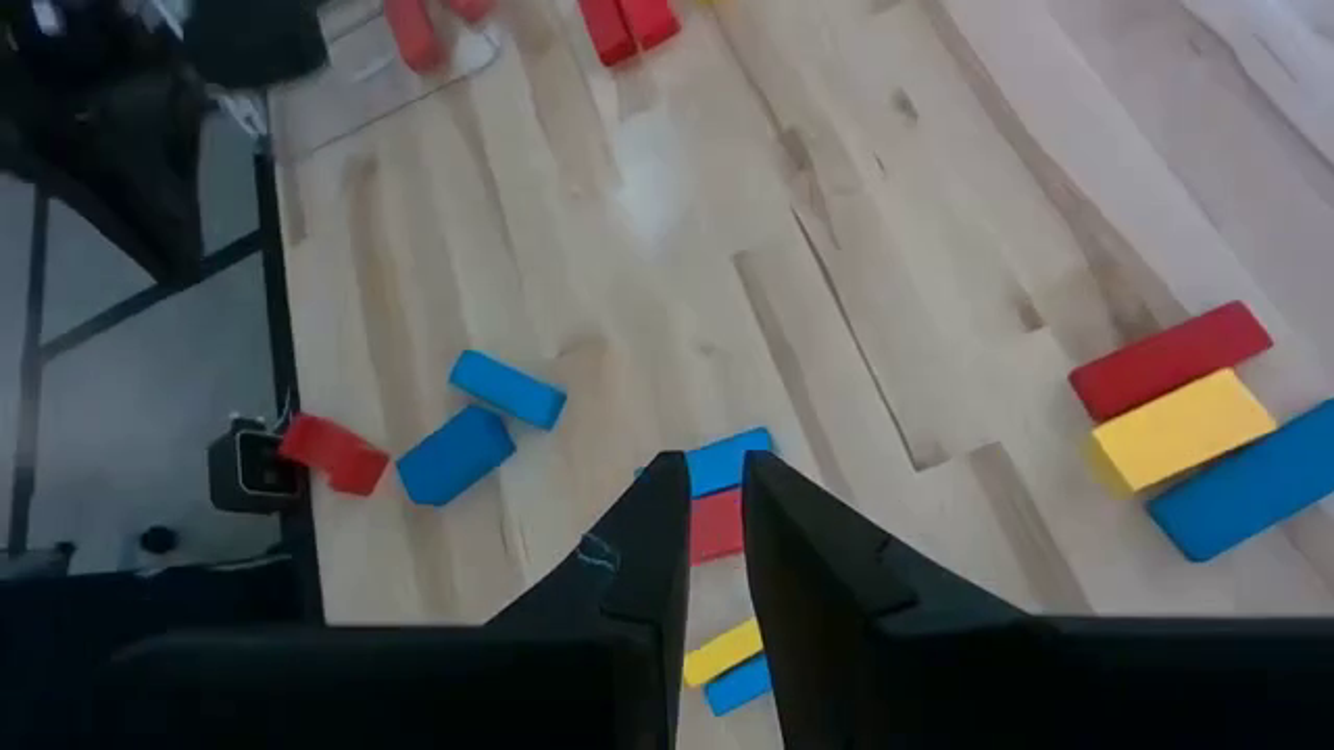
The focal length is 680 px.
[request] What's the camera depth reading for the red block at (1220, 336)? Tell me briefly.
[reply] I'd estimate 299 millimeters.
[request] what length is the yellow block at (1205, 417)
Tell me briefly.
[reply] Roughly 63 millimeters.
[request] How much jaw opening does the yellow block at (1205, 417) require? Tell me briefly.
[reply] That'd be about 30 millimeters.
